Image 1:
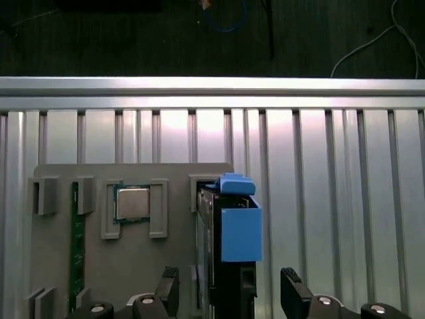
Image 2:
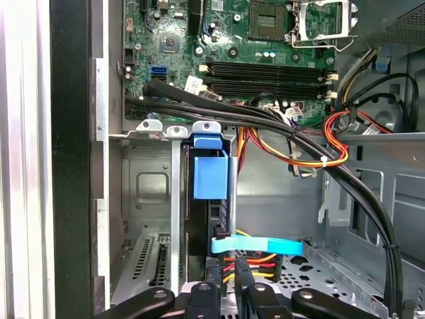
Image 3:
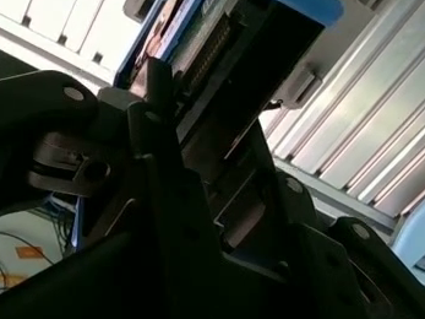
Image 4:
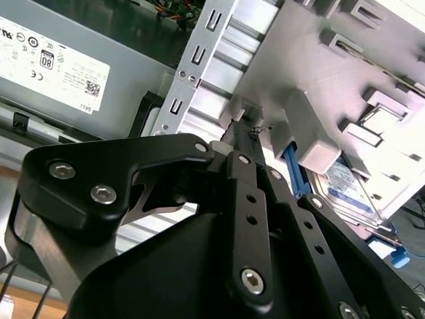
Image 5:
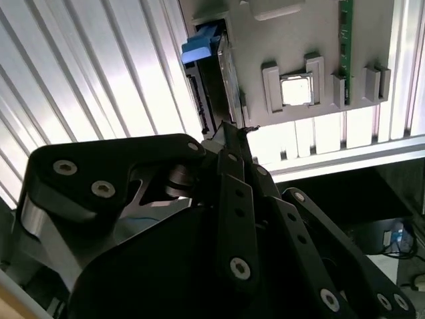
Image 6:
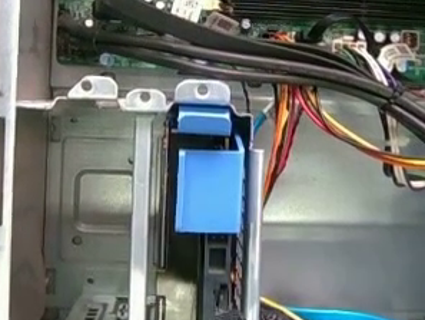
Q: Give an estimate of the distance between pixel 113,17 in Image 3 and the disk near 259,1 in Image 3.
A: 37.1 centimeters
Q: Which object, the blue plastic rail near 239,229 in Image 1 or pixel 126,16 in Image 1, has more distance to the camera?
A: Pixel 126,16 in Image 1
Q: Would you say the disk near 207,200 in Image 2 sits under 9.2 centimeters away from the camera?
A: No
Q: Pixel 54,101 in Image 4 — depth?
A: 21.7 centimeters
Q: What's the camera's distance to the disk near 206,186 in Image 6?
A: 18.0 centimeters
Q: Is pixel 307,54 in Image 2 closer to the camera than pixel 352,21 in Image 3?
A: Yes
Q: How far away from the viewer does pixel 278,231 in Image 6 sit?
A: 34.5 centimeters
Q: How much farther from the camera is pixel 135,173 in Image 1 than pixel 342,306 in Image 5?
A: 20.9 centimeters
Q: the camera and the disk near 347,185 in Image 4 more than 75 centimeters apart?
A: No
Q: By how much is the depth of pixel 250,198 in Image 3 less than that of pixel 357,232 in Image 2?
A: 21.1 centimeters
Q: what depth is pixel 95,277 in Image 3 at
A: 7.5 centimeters
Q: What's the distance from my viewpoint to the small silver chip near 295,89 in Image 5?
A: 29.9 centimeters
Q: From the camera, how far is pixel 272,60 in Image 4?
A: 33.7 centimeters
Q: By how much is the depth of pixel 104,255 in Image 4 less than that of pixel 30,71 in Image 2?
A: 21.4 centimeters
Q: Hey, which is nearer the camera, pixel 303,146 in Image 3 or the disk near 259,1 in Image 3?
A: The disk near 259,1 in Image 3
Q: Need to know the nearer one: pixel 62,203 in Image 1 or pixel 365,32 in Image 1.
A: Pixel 62,203 in Image 1
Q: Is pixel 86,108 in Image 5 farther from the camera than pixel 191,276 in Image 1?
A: Yes
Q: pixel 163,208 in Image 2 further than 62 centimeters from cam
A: No
